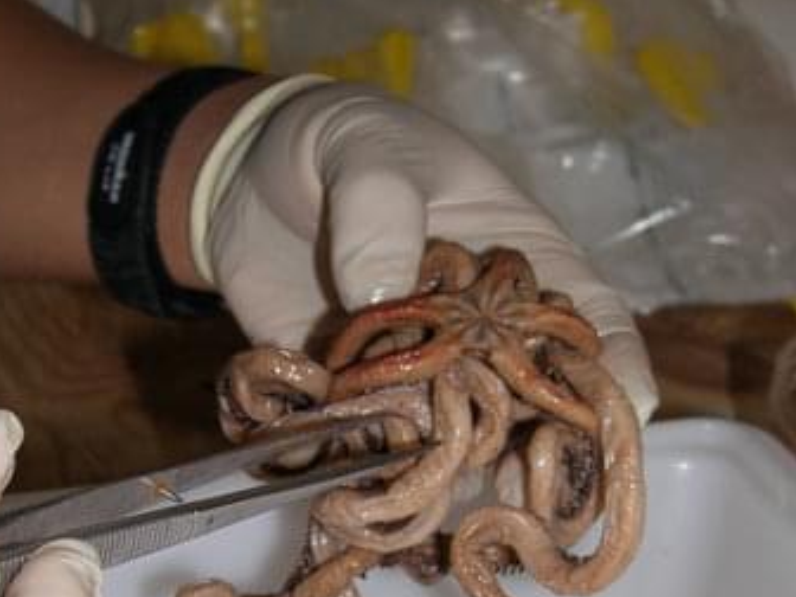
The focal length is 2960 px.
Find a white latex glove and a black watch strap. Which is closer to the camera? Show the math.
White latex glove: at (373, 216), depth ≈ 73.7 cm
Black watch strap: at (140, 195), depth ≈ 84.5 cm
Compare the depths: 73.7 < 84.5
Closer: white latex glove
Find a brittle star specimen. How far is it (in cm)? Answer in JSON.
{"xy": [413, 517], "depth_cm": 70.0}
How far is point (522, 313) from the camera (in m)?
0.707
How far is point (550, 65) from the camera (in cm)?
107.1
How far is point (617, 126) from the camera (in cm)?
107.2
